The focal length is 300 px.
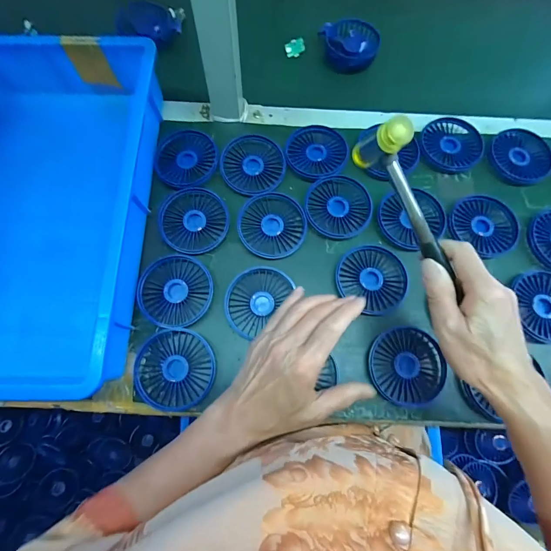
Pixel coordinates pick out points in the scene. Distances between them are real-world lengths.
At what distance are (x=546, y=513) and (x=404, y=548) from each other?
15.6 centimetres

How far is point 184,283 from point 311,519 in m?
0.268

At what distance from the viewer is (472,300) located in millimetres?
249

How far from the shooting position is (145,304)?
0.362 metres

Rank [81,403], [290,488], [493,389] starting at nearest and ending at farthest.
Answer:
[290,488], [493,389], [81,403]

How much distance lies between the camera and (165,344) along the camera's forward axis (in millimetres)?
350

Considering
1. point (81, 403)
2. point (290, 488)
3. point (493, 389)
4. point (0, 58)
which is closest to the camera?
point (290, 488)

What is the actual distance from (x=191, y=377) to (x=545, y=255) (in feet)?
1.549

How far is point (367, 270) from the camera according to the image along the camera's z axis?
0.381 meters

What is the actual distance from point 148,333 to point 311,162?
12.20 inches

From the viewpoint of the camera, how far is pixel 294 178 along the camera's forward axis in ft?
1.397

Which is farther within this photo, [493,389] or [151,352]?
[151,352]

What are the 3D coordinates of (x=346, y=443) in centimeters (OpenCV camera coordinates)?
(5.3, 12.5, 22.6)

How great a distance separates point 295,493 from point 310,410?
9.2cm

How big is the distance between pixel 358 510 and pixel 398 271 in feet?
0.870

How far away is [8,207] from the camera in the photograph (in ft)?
1.382

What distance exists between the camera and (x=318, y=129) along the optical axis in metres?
0.438

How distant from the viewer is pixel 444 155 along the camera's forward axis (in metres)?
0.427

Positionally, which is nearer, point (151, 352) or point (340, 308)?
point (340, 308)

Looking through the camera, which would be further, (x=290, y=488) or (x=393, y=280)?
(x=393, y=280)

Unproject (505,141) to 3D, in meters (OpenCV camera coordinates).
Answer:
(0.328, -0.191, 0.431)

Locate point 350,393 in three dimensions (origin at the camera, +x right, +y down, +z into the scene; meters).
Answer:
(0.070, 0.111, 0.284)

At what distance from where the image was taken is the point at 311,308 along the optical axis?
293 mm
